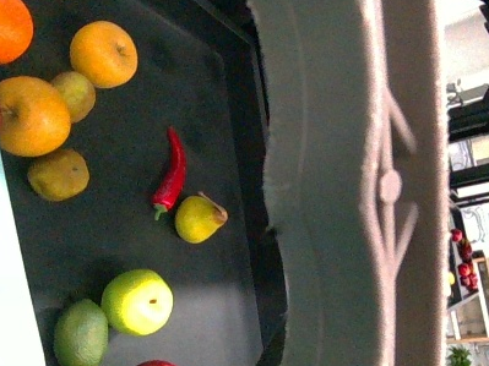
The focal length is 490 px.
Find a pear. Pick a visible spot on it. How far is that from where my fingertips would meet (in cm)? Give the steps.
Where the fingertips would meet: at (316, 327), depth ≈ 10.2 cm
Pear: at (199, 217), depth ≈ 73.7 cm
Forward = object depth - fingertip depth = 73.7 - 10.2 = 63.5 cm
Right of the fingertips ≈ -12.1 cm
Down from the fingertips ≈ -3.3 cm
Total distance = √(forward² + right² + down²) = √(63.5² + (-12.1)² + (-3.3)²) = 64.7 cm
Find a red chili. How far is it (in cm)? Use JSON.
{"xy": [167, 195], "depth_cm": 72.0}
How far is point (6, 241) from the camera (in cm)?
20.8
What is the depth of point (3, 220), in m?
0.205
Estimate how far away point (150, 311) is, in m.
0.574
